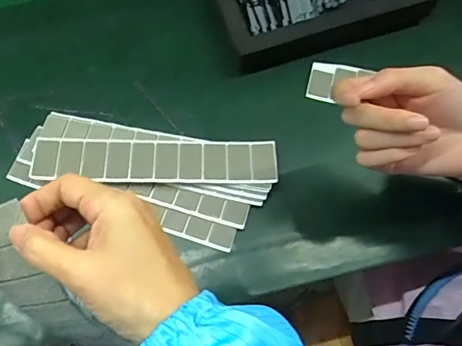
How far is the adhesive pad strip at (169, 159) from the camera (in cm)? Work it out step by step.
Edge pixels: (31, 159), (277, 162)
True size ≈ 24.4 cm
Size in the image = √((277 − 31)² + (162 − 159)²) = 246 px
Focal length ≈ 450 px
Depth = focal length × true size ÷ size in the image = 450 × 24.4 ÷ 246 = 44.6 cm
